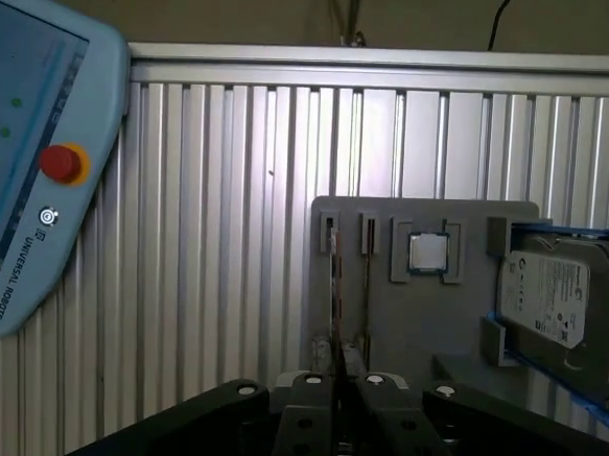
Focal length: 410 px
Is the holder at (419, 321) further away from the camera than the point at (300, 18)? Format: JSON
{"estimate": false}
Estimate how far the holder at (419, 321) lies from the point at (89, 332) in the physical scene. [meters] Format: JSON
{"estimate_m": 0.313}
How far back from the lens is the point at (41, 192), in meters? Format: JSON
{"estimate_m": 0.354}
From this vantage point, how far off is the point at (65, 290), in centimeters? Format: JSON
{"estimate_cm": 39.2}
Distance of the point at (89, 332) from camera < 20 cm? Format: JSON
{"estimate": false}
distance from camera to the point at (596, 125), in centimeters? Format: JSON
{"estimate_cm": 37.1}
